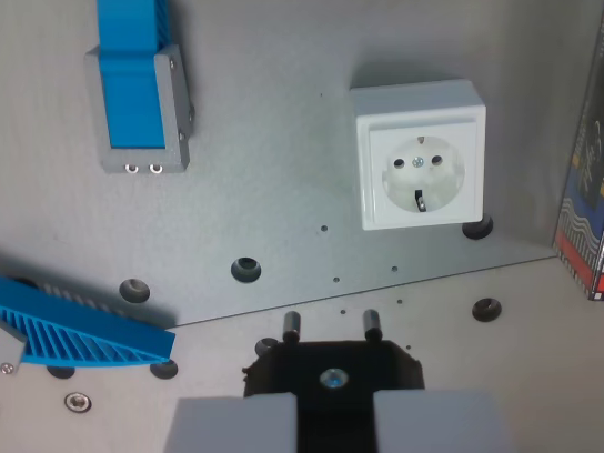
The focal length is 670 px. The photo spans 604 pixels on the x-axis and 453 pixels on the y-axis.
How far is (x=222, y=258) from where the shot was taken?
406 mm

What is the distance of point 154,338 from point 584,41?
11.55 inches

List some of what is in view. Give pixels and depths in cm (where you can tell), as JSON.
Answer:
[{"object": "grey bracket", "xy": [172, 107], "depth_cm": 32.1}, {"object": "white socket", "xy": [420, 155], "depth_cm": 33.7}, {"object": "black plug", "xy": [335, 369]}, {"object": "blue ribbed wedge", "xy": [72, 332], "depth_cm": 39.4}, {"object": "grey metal plate", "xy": [272, 122], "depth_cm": 36.5}]

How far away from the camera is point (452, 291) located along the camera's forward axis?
1.362ft

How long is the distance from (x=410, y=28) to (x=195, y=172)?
0.459 feet

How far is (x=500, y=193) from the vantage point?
38.2 cm

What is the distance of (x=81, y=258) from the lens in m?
0.406

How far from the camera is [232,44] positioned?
346mm

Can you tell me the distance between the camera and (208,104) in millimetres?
361

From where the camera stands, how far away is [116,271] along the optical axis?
0.411m

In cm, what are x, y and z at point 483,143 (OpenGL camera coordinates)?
(8.6, 3.9, -31.8)

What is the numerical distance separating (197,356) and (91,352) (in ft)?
0.228

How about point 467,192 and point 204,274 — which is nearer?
point 467,192

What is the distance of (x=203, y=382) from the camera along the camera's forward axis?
450 mm

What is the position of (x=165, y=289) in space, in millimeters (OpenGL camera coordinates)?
(-84, -39, -416)

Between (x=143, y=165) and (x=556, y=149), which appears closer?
(x=143, y=165)

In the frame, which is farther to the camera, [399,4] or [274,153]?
[274,153]

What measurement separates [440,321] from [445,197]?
4.74 inches
